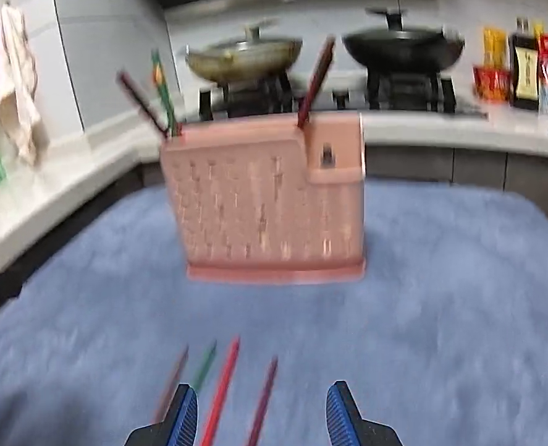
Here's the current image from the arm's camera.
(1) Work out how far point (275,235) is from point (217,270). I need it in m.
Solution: 0.076 m.
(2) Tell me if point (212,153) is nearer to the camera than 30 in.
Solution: Yes.
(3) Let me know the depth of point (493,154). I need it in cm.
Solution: 68.8 cm.
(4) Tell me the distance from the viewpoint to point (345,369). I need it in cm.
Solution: 26.2 cm.
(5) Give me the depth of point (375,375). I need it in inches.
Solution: 10.0 in.
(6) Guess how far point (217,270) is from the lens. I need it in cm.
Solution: 38.7 cm.
